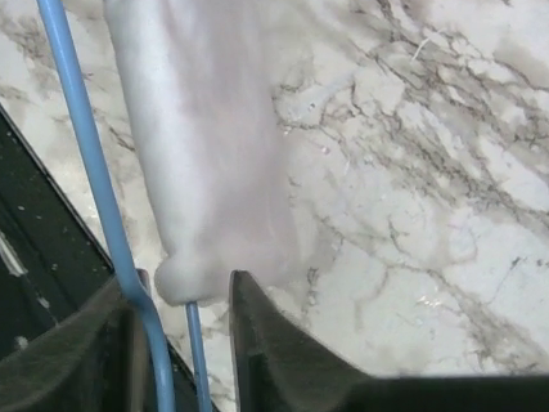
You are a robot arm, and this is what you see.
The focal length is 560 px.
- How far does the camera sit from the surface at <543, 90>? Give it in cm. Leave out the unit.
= 45.2
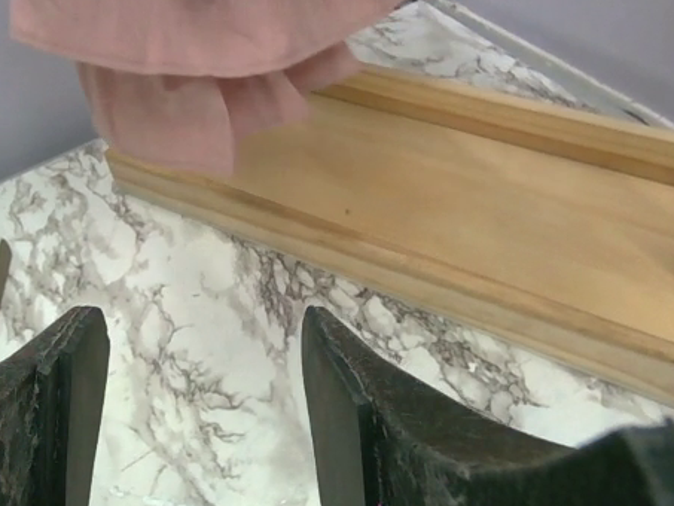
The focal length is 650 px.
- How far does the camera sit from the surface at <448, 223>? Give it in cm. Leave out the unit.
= 61.7
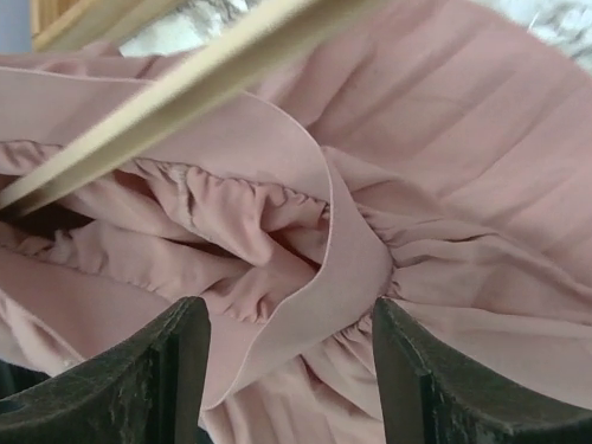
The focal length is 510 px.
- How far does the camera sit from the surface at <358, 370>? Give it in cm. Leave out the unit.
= 24.7
